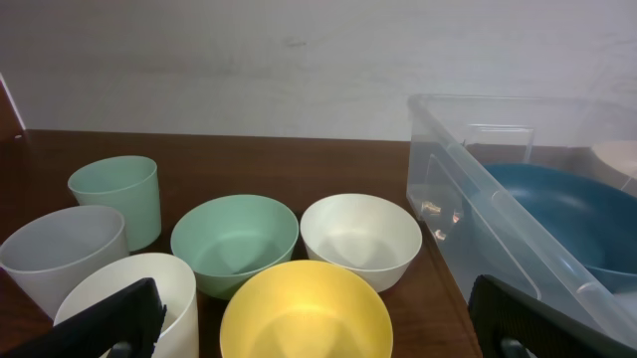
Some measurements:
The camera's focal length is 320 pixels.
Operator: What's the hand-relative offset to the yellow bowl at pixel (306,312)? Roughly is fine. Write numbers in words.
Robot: one centimetre to the left, then sixteen centimetres down, then thirteen centimetres forward
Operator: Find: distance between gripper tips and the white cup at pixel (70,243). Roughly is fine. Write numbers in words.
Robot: twenty-eight centimetres
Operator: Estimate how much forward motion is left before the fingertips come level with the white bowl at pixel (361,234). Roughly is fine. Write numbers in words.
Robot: twenty-four centimetres
